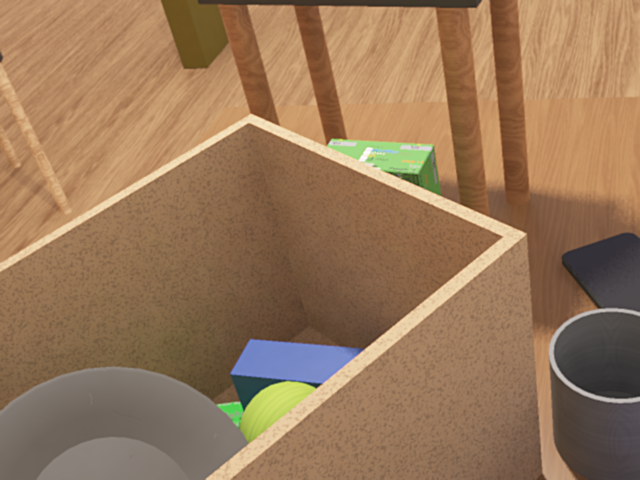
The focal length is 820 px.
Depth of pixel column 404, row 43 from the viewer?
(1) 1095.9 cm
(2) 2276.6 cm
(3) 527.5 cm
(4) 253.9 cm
(4)
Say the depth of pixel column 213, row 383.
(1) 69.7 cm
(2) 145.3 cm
(1)
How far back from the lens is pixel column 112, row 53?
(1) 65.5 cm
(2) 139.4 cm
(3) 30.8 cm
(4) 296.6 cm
(4)
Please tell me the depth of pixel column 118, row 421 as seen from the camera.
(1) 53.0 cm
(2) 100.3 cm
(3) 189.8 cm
(1)
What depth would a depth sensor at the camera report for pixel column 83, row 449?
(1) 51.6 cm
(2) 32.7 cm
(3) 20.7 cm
(1)
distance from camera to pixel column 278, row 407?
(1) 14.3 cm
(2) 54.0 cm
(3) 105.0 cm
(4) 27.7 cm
(2)
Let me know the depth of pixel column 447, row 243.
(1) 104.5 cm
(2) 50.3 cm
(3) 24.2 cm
(2)
